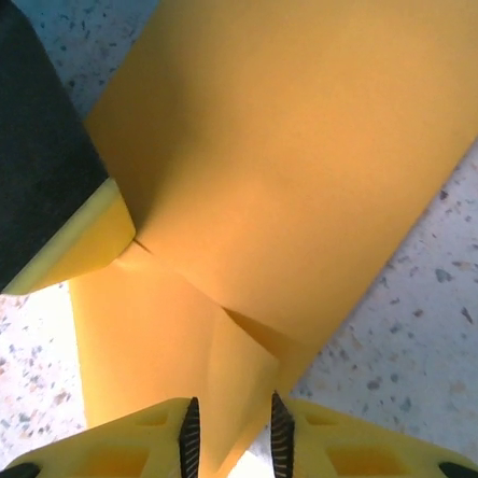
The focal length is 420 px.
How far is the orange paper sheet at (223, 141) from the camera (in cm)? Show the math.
True size ≈ 9.7 cm
Endpoints: (122, 68), (386, 261)
Apparent size = √((386 − 122)² + (261 − 68)²) = 327 px
Distance from the camera = focal length × true size / apparent size = 420 × 9.7 / 327 = 12.5 cm
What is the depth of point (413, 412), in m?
0.113
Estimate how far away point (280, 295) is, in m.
0.120
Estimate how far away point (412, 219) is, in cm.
11.3
